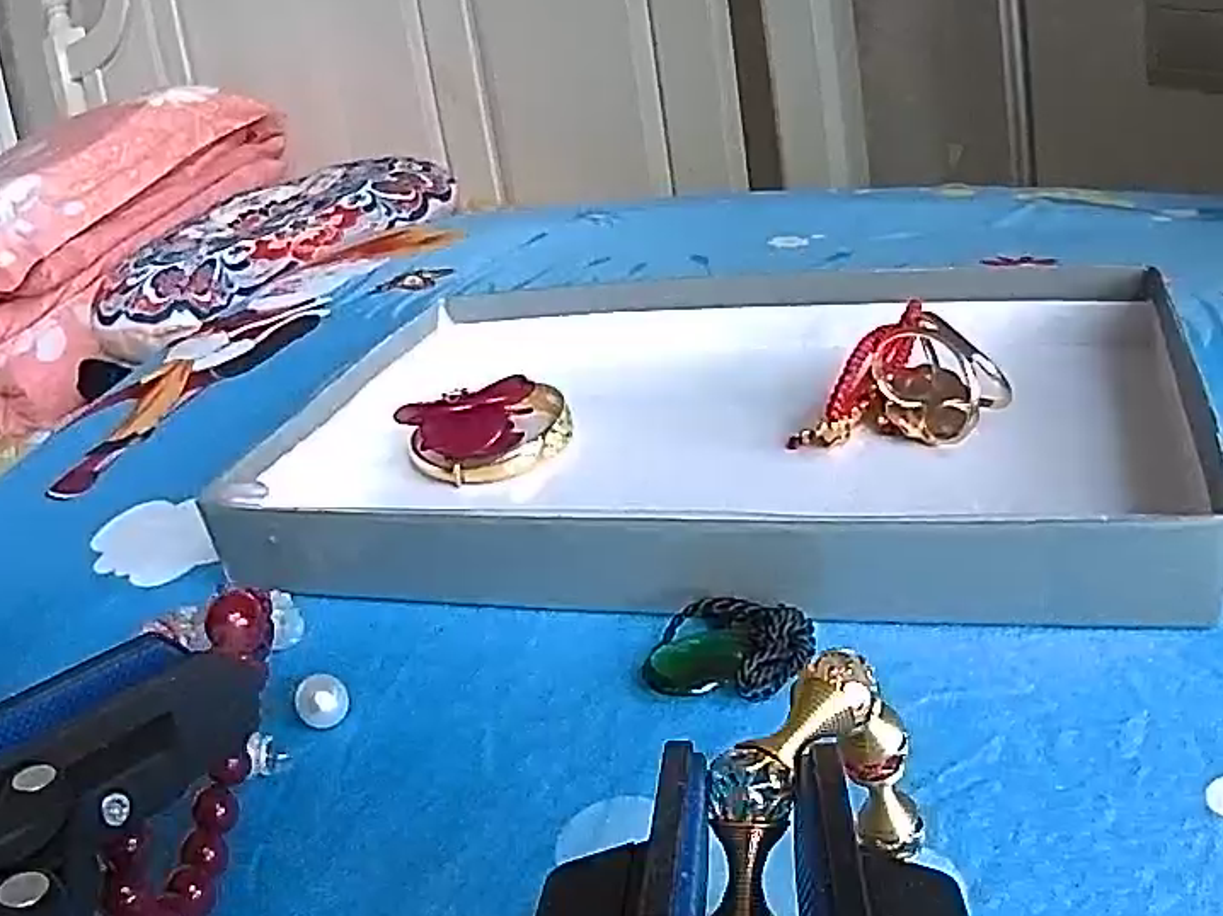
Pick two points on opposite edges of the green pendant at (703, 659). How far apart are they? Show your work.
Actual span: about 2.6 cm
Edges: (641, 677), (746, 648)
Span in pixels = sqrt((746 - 641)^2 + (677 - 648)^2) = 109 px
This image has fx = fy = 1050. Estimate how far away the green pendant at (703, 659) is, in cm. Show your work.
Depth = focal length * actual span / span in pixels = 1050 * 2.6 / 109 = 25.0 cm
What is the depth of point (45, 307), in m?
1.004
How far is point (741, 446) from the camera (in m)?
0.341
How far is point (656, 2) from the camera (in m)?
0.932
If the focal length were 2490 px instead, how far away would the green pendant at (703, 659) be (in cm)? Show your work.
Depth = focal length * actual span / span in pixels = 2490 * 2.6 / 109 = 59.4 cm
